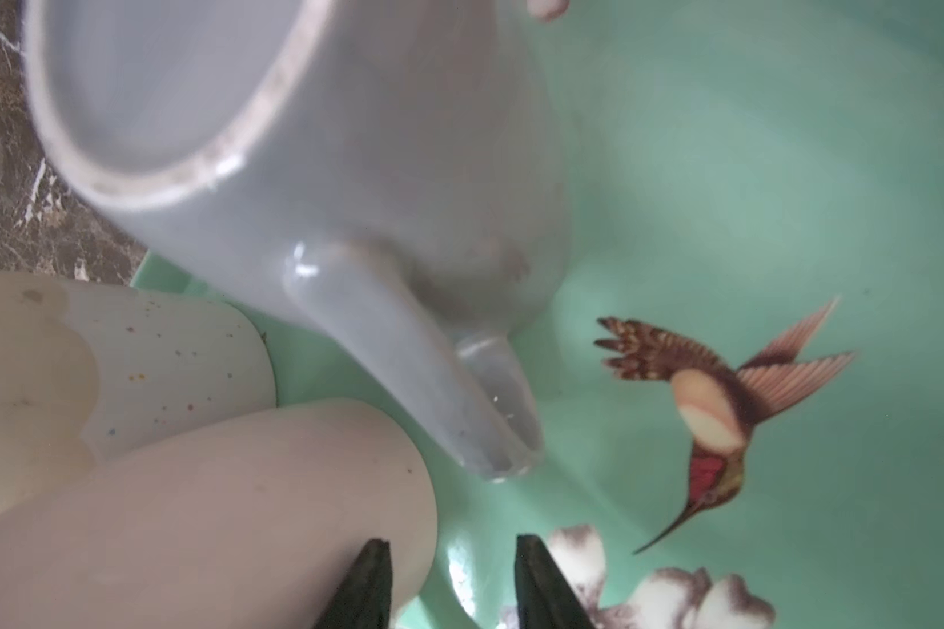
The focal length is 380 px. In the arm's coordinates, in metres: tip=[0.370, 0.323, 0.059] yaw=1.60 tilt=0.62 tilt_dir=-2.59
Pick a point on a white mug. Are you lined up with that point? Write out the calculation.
White mug: at (322, 148)
Going straight down, the gripper lands at: (491, 505)
Error right in the picture ≈ 0.006 m (as if seen from straight overhead; perspective puts the point's pixel left of the landing spot)
Error up in the picture ≈ 0.065 m
Picture right, in the arm's axes = (cos(yaw), sin(yaw)) = (cos(1.60), sin(1.60)) = (-0.029, 1.000)
Picture up, in the arm's axes = (-sin(yaw), cos(yaw)) = (-1.000, -0.029)
Move = error right × picture right + error up × picture up = 0.006 × (-0.029, 1.000) + 0.065 × (-1.000, -0.029) = (-0.065, 0.004) m
New position = tip + move = (0.370, 0.323) + (-0.065, 0.004) = (0.305, 0.327) m
Length of the move = √((-0.065)² + 0.004²) = 0.065 m
Lined up (within 0.02 m)? 0.065 ≥ 0.02, so no
